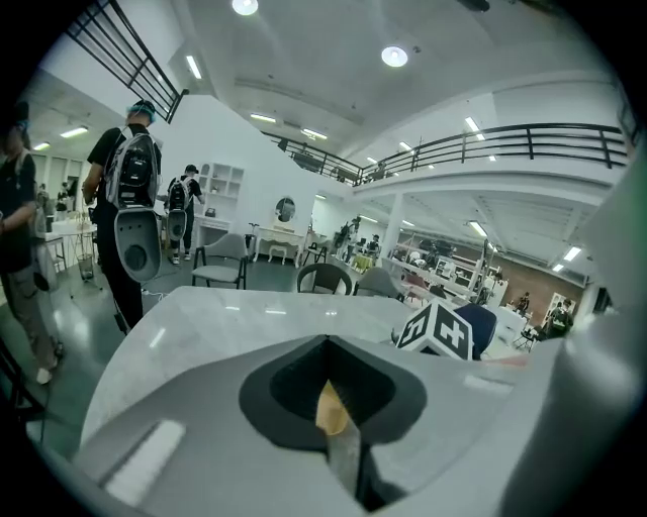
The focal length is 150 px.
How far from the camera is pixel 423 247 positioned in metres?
2.754

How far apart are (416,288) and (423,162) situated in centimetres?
316.8

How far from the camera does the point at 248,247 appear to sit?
2803 mm

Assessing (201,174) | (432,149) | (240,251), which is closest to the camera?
(240,251)

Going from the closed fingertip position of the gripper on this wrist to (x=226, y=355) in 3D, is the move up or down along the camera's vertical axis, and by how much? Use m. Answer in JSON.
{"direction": "down", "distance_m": 0.158}

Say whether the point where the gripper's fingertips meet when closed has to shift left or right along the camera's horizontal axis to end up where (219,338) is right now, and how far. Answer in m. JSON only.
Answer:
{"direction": "left", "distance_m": 0.269}

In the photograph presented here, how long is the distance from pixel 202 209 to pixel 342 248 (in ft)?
13.973

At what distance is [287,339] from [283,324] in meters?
0.068

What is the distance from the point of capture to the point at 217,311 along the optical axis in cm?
40.1

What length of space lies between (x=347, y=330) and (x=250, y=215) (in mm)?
3199

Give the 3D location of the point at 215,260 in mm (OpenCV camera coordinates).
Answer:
(-2074, -24, 2535)

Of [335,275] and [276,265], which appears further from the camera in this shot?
[276,265]

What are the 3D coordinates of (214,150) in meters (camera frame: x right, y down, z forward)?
(-2.238, -2.239, 2.287)

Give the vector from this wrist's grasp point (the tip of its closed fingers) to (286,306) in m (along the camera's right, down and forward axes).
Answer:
(-0.154, 0.117, 0.442)

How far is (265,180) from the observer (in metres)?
2.897

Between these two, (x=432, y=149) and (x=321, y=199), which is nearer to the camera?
(x=432, y=149)

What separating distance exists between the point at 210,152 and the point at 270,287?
9.792 ft

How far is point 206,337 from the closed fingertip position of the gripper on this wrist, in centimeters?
37.7

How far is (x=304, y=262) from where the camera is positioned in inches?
146.81

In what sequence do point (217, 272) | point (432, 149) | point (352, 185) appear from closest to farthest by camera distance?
point (217, 272), point (432, 149), point (352, 185)

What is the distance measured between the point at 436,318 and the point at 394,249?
12.120ft

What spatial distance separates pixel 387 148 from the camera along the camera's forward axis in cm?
524.1

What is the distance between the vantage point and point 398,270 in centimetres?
219.0

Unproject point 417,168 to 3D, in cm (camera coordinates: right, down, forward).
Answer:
(232.1, -237.6, 319.5)

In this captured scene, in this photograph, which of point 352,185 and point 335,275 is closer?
point 335,275

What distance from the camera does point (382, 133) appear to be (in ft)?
13.147

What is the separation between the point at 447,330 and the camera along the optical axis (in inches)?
4.79
